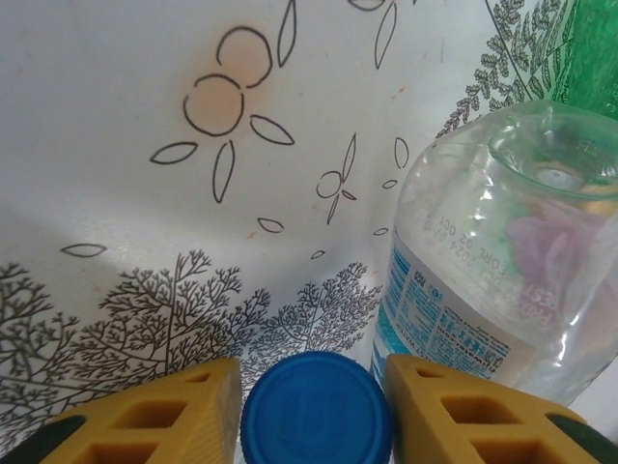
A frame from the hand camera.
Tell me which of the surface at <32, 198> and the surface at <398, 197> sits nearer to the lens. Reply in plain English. Looking at the surface at <32, 198> and the surface at <398, 197>, the camera sits closer to the surface at <32, 198>.
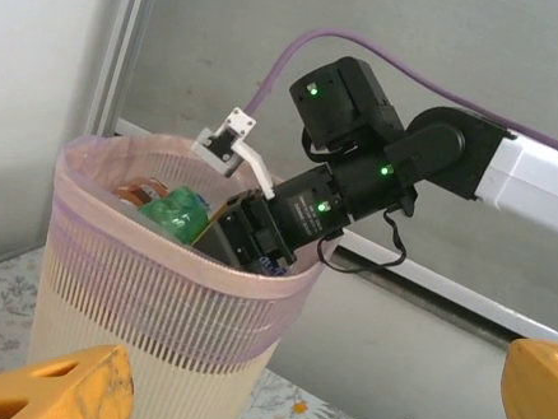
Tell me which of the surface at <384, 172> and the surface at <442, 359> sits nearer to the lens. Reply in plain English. Looking at the surface at <384, 172> and the surface at <442, 359>, the camera sits closer to the surface at <384, 172>.
